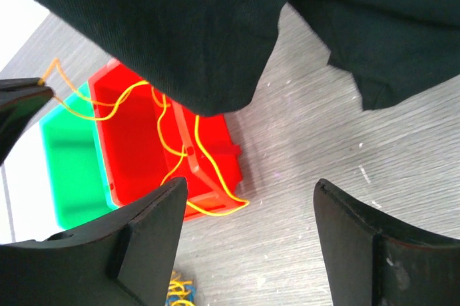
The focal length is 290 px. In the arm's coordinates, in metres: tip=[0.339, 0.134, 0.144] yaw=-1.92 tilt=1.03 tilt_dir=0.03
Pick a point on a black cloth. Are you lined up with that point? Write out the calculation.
Black cloth: pixel (175, 40)
Spot straight below the gripper: (327, 174)
Gap right in the image ≈ 0.004 m
Gap up in the image ≈ 0.056 m
Image right, in the arm's axes = (cos(yaw), sin(yaw)) = (cos(-1.92), sin(-1.92)) = (-0.342, -0.940)
Image up, in the arm's axes = (-sin(yaw), cos(yaw)) = (0.940, -0.342)
Move = gap right * image right + gap up * image up = 0.004 * (-0.342, -0.940) + 0.056 * (0.940, -0.342) = (0.051, -0.023) m
Goal = tip + move = (0.339, 0.134) + (0.051, -0.023) = (0.390, 0.111) m
Distance to move = sqrt(0.051^2 + (-0.023)^2) = 0.056 m
Lined up (within 0.02 m)? 0.056 >= 0.02, so no
